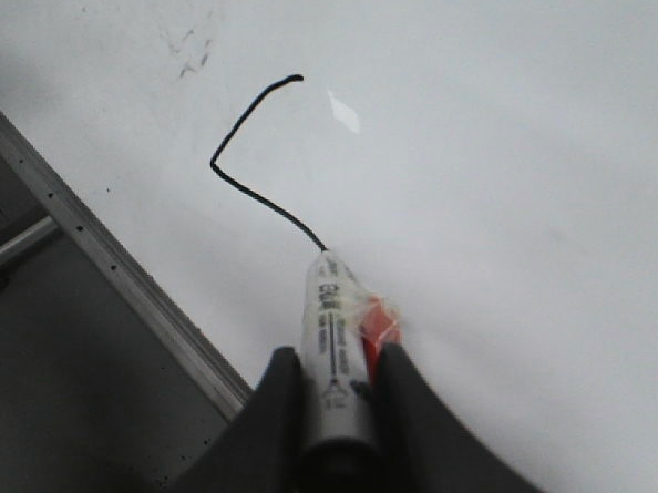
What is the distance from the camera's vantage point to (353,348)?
0.405ft

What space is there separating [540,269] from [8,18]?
0.32 m

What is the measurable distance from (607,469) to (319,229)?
0.13m

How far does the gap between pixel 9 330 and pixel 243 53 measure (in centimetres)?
122.3

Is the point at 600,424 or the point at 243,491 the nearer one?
the point at 243,491

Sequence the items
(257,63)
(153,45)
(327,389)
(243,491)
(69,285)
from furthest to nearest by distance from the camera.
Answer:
(69,285) → (153,45) → (257,63) → (327,389) → (243,491)

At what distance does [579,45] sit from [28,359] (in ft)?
4.20

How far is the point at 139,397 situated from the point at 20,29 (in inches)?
34.69

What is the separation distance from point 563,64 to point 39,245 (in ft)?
4.28

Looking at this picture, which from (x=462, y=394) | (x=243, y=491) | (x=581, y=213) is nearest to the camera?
(x=243, y=491)

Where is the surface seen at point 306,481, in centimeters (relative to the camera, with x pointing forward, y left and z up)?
(9.3, 0.4, -4.0)

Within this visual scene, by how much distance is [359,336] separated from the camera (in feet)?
0.44

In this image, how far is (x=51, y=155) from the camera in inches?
11.94

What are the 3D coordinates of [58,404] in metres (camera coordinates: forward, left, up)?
(1.123, 0.548, -0.320)

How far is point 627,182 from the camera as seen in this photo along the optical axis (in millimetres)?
160

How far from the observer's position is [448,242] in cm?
19.0

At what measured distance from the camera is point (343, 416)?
9.7 cm

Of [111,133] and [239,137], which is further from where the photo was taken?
[111,133]

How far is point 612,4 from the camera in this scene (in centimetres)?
15.8

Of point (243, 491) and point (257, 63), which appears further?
point (257, 63)

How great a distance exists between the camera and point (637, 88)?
157mm

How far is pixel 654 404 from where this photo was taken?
0.16m

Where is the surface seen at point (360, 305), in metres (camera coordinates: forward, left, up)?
(0.151, -0.009, -0.016)
